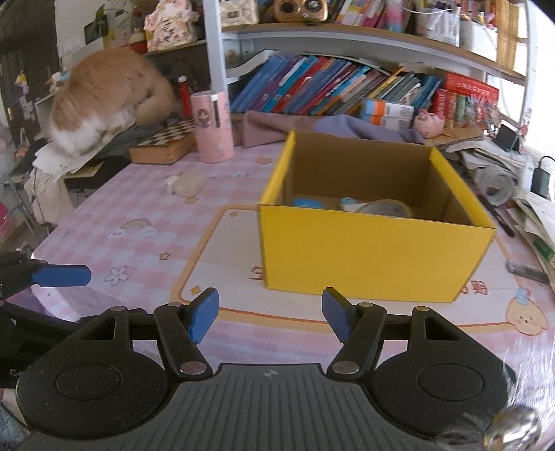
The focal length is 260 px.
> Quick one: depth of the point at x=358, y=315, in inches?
Approximately 3.5 in.
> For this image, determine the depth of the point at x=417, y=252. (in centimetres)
It's roughly 21.9 cm from the lens.
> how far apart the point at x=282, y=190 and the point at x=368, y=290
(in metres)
Around 0.153 m.
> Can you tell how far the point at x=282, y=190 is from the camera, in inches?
Looks like 12.1 in.
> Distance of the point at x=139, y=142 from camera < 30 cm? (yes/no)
no
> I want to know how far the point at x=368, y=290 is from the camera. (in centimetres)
It's about 26.7 cm away.
